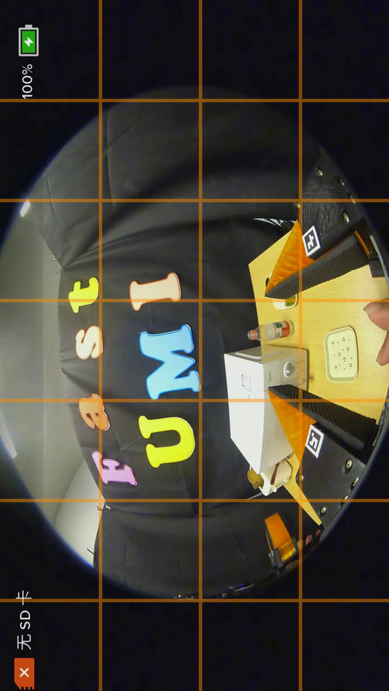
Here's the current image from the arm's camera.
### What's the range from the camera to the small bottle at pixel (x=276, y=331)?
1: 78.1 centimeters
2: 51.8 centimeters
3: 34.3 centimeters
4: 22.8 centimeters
2: 51.8 centimeters

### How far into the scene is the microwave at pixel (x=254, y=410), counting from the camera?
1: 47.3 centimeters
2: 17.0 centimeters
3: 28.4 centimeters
1: 47.3 centimeters

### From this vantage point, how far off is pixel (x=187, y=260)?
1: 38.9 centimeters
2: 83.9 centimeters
2: 83.9 centimeters

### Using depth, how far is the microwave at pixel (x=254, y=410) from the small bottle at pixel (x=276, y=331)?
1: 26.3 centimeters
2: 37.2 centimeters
1: 26.3 centimeters

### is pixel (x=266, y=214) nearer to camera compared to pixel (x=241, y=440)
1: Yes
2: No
2: No

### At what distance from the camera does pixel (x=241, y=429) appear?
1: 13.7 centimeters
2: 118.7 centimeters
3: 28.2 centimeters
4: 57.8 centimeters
4: 57.8 centimeters

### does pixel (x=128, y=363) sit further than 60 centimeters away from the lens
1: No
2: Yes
2: Yes

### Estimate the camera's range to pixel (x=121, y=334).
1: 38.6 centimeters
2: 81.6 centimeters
2: 81.6 centimeters

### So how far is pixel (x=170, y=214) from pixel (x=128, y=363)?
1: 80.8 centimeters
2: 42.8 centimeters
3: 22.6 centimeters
1: 80.8 centimeters

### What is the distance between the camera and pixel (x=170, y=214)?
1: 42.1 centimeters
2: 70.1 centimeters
2: 70.1 centimeters

